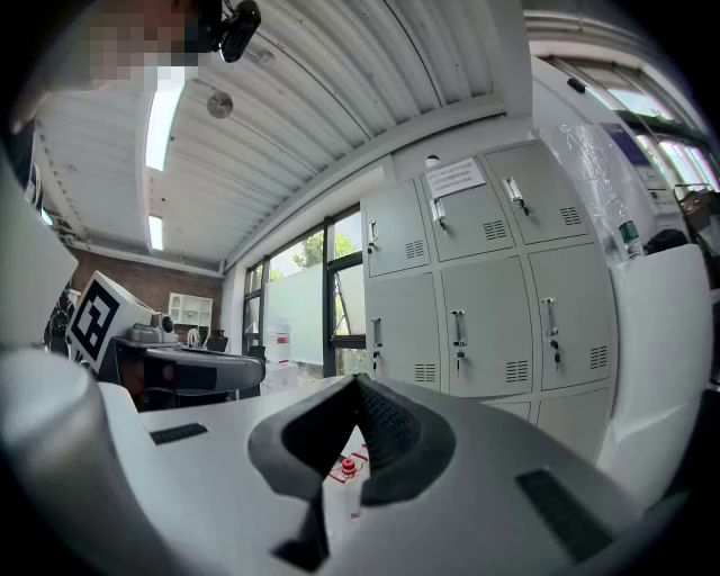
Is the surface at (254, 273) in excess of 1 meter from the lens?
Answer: yes
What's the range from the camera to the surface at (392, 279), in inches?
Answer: Looks like 25.4 inches.
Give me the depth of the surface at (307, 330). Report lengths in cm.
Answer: It's roughly 202.3 centimeters from the lens.
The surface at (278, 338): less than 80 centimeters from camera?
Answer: no
